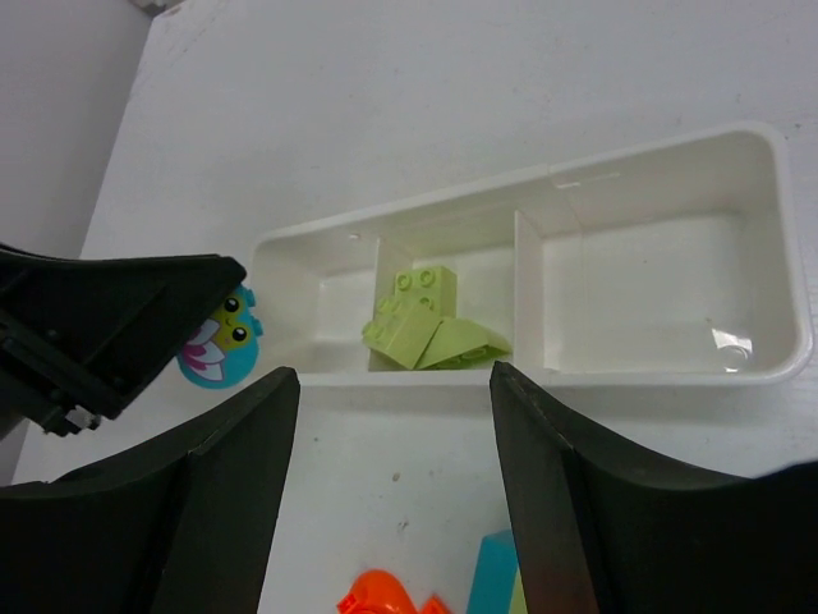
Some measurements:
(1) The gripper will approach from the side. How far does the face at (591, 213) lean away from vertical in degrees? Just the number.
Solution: 4
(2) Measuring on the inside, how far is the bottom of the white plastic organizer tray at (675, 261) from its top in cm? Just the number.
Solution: 5.7
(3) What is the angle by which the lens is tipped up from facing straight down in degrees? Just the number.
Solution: 37
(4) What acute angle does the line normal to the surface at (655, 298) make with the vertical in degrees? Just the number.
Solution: 1
